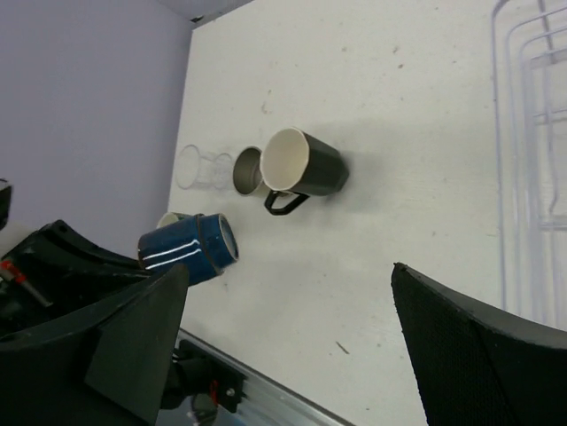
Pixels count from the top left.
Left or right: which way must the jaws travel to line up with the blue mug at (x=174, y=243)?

Left

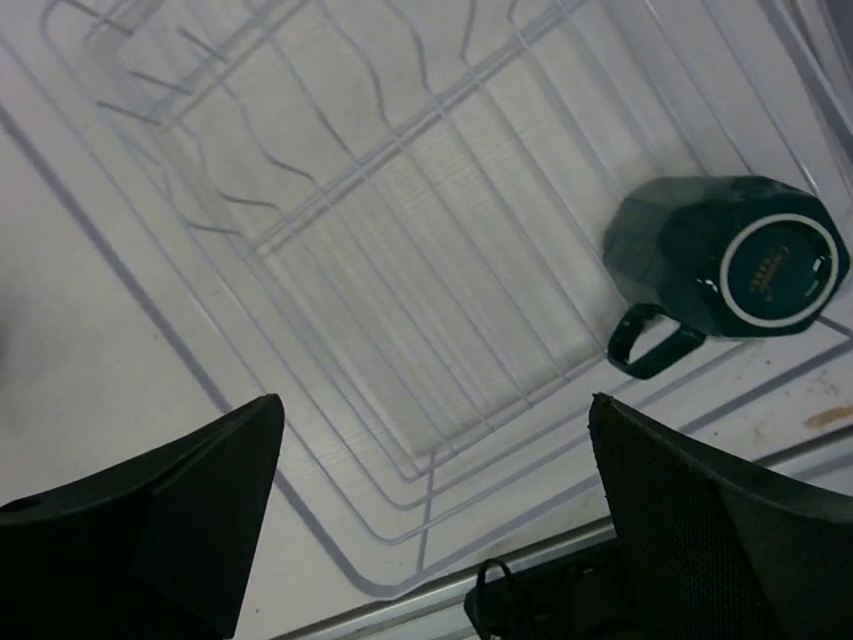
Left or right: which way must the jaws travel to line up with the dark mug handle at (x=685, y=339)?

Right

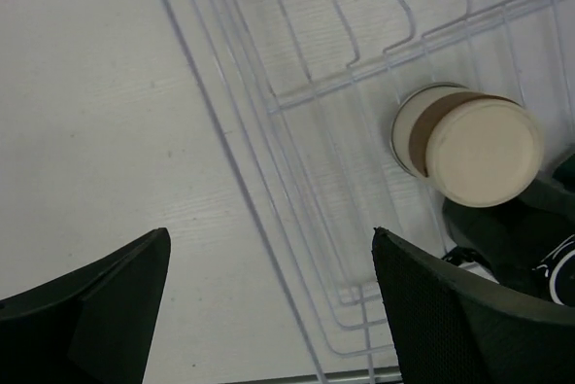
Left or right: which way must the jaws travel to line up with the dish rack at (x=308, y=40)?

Right

